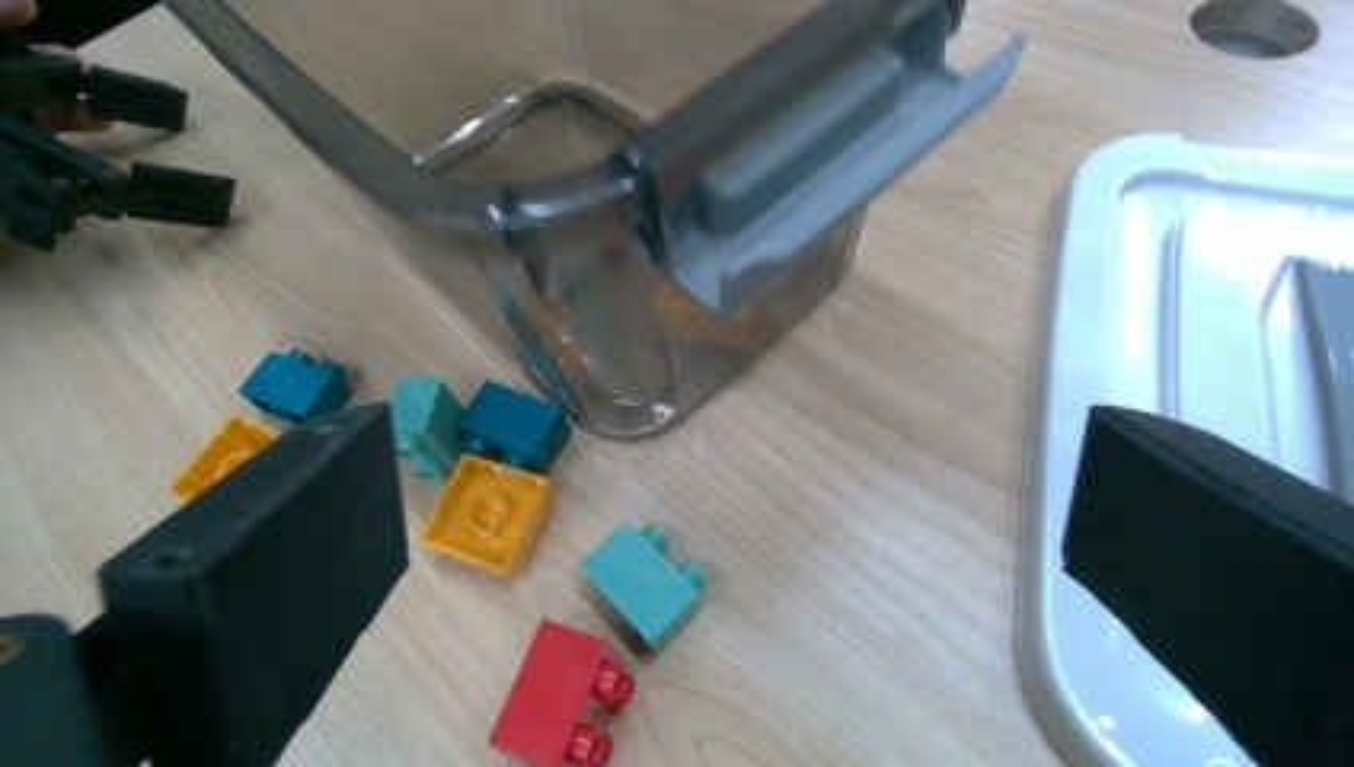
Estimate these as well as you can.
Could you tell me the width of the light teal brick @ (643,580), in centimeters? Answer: 2.0 centimeters
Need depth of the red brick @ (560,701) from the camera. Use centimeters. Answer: 16.6 centimeters
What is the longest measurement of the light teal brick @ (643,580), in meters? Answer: 0.033 meters
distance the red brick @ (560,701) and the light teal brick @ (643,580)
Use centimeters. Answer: 4.0 centimeters
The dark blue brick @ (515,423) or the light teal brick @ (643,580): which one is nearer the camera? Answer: the light teal brick
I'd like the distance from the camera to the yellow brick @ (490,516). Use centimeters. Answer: 22.0 centimeters
